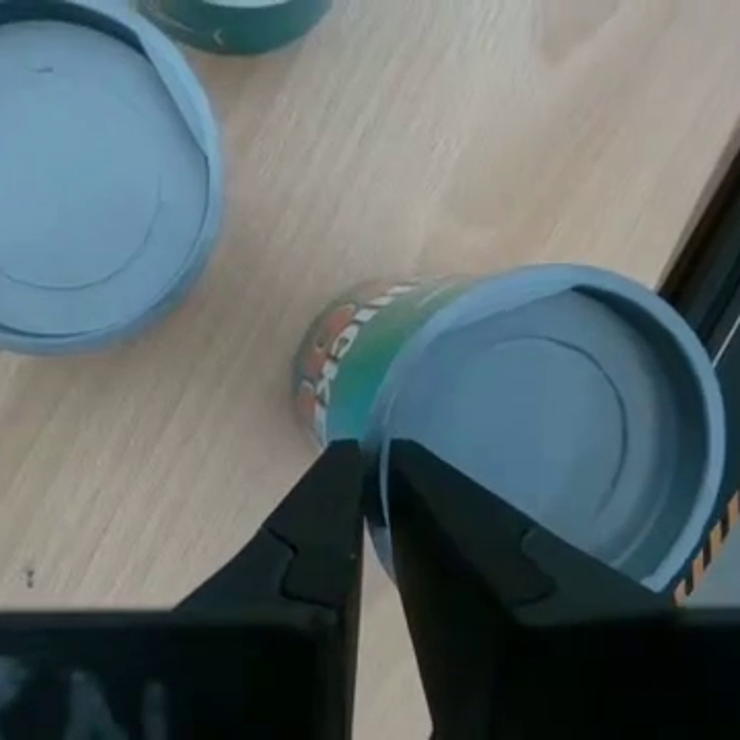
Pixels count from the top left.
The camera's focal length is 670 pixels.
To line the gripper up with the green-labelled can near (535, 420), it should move 31 millimeters right and 5 millimeters up.
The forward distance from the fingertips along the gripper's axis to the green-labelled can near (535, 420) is 13 millimeters.
